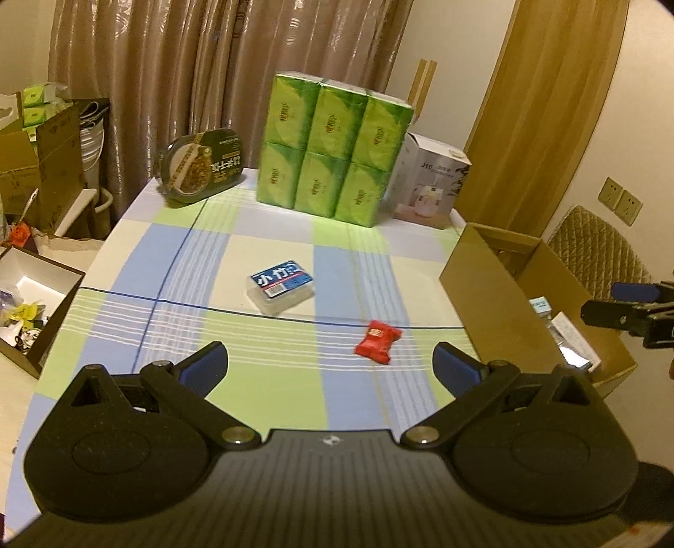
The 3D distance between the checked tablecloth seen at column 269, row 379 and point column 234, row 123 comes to one hundred thirty-five centimetres.
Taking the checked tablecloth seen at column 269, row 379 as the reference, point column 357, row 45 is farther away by eighty-five centimetres.
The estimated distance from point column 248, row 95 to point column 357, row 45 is fifty-six centimetres.
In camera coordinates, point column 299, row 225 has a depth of fifty-nine centimetres.
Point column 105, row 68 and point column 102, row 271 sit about one hundred forty-three centimetres from each other.
